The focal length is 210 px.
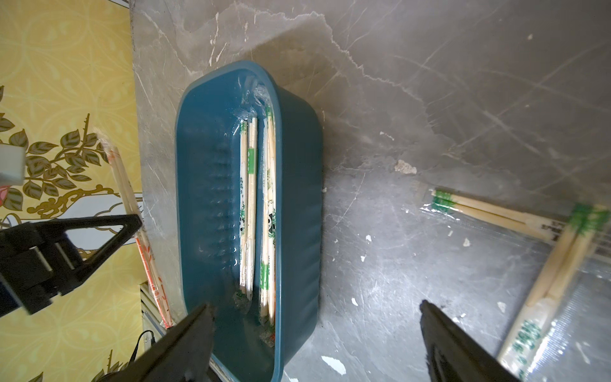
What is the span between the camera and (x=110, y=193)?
522 millimetres

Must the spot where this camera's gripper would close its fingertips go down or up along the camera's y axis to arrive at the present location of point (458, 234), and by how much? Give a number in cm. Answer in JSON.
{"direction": "up", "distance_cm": 2.5}

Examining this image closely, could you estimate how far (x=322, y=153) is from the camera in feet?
0.629

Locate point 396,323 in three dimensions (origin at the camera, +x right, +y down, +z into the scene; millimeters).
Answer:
(68, 94, 165)

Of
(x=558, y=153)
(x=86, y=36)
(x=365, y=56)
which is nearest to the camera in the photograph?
(x=558, y=153)

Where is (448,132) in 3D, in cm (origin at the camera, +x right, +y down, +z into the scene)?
(8.9, -3.5, 13.6)

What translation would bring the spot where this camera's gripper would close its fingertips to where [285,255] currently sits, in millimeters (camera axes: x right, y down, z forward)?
(-16, -10, 50)

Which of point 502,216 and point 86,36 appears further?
point 86,36

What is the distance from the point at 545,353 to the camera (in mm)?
116

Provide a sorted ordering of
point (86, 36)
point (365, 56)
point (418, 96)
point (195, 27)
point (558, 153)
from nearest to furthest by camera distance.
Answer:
point (558, 153)
point (418, 96)
point (365, 56)
point (195, 27)
point (86, 36)

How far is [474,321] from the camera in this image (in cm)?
13.4

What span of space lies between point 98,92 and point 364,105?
0.629 metres

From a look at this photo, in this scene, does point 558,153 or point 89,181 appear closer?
point 558,153

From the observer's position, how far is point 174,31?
359 millimetres

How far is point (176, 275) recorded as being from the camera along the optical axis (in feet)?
1.397

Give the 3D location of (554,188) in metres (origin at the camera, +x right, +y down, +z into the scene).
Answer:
(0.126, -0.002, 0.110)

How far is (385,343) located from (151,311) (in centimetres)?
61.4

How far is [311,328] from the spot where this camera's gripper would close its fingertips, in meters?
0.114

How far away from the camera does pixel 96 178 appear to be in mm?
501

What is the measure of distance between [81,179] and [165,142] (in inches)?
10.00

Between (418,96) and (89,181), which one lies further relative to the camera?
(89,181)

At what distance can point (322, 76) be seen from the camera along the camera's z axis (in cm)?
19.0

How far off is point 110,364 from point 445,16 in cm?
89.9

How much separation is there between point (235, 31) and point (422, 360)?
0.359 m

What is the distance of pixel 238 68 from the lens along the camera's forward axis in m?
0.161

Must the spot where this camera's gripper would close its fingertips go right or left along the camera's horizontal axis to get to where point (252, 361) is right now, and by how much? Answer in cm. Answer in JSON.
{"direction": "left", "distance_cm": 5.2}

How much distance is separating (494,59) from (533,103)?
0.100ft
